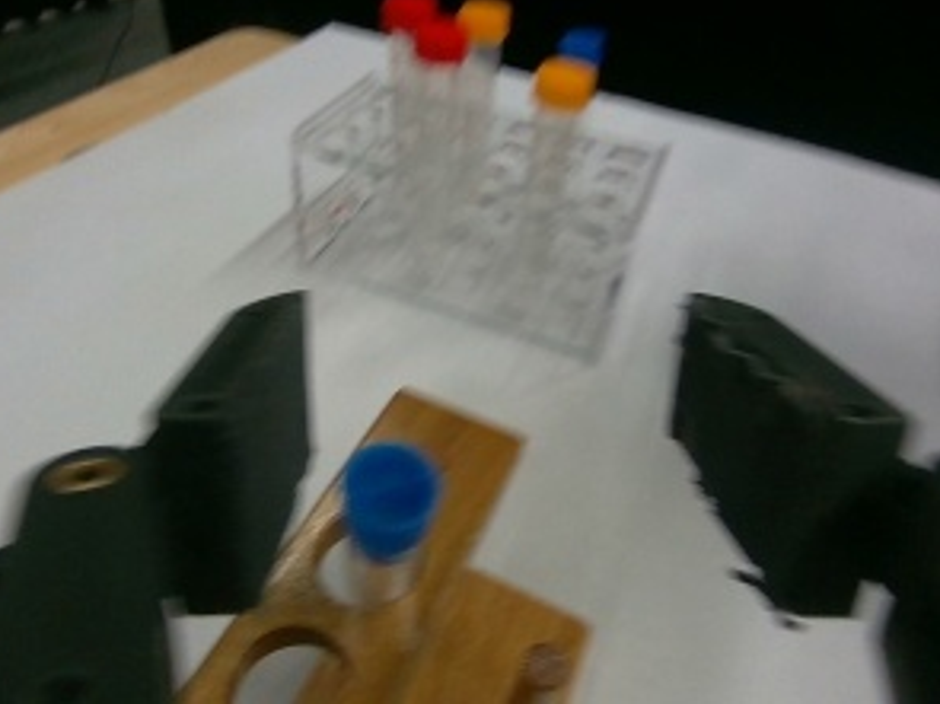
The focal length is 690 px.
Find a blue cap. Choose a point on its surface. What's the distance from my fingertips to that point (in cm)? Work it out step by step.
Where the fingertips would meet: pixel (488, 368), depth ≈ 11.4 cm
Blue cap: pixel (390, 469), depth ≈ 11.6 cm
Forward = object depth − fingertip depth = 11.6 − 11.4 = 0.2 cm
Right of the fingertips ≈ -1.6 cm
Down from the fingertips ≈ 1.7 cm
Total distance = √(forward² + right² + down²) = √(0.2² + (-1.6)² + 1.7²) = 2.3 cm
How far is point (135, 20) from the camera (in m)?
2.25
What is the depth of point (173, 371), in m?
0.29
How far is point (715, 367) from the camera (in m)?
0.08
